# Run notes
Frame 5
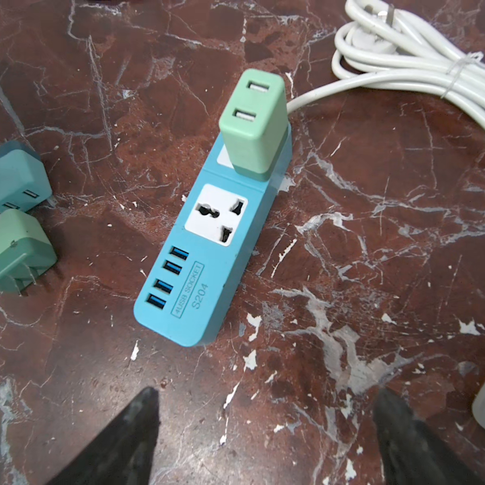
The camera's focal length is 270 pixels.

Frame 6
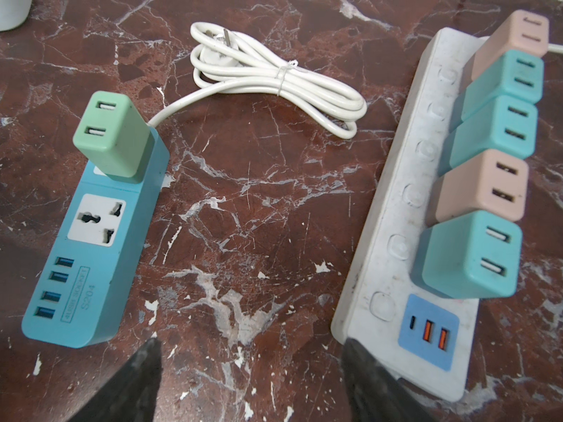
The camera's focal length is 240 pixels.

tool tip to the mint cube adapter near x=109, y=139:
133 millimeters.
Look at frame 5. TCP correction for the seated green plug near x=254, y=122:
Left 2 millimeters, up 76 millimeters.
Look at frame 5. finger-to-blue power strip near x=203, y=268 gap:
95 millimeters.
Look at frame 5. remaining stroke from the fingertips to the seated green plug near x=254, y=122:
94 millimeters.
